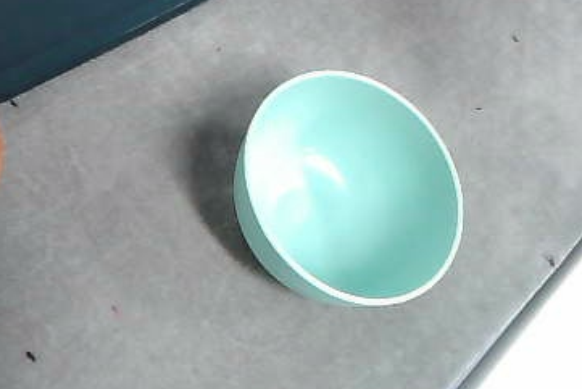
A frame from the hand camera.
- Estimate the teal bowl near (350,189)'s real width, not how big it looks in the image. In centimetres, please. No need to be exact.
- 12 centimetres
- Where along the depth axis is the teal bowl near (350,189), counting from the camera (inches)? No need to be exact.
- 16 inches
